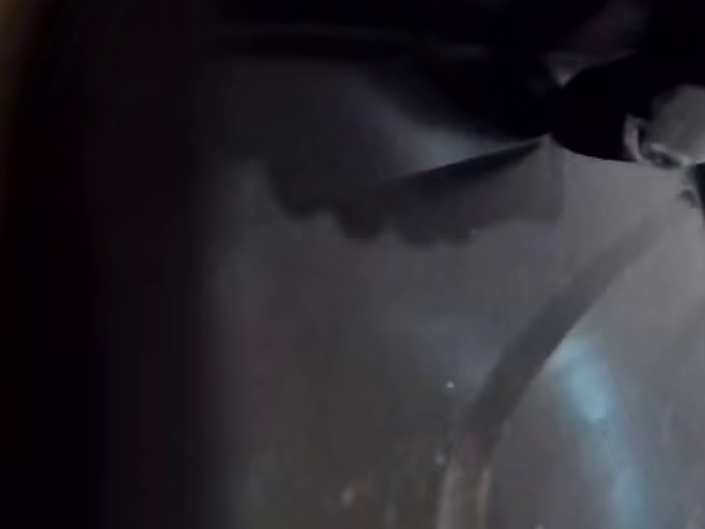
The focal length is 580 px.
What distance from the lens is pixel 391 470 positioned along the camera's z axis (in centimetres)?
7.1

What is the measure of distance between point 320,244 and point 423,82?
2.9 centimetres

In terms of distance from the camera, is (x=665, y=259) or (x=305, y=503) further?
(x=665, y=259)

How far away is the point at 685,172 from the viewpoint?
12.7 centimetres

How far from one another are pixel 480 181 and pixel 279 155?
1.33 inches

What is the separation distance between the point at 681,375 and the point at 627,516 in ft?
0.126

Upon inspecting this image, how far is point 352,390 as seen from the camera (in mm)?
70

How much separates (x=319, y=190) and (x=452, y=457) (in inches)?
1.54

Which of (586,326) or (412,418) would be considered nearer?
(412,418)

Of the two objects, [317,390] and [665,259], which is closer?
[317,390]

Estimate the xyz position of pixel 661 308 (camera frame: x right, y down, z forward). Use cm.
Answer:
(6.5, 0.9, 12.1)

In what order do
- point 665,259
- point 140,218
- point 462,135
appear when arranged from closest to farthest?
point 140,218
point 462,135
point 665,259

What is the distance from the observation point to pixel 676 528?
0.360ft

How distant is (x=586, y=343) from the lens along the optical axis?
0.102 meters

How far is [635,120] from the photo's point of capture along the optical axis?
8.1 cm

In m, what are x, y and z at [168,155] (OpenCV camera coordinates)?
(-0.020, -0.012, 0.064)

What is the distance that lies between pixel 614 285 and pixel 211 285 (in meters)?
0.080

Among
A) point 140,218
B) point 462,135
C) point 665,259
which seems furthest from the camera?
point 665,259

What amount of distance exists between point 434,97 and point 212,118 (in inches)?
1.28

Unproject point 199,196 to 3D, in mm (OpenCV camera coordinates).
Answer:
(-17, -8, 65)

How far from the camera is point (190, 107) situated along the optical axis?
0.066m

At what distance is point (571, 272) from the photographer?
3.98 inches

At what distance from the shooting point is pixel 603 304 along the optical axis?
106mm
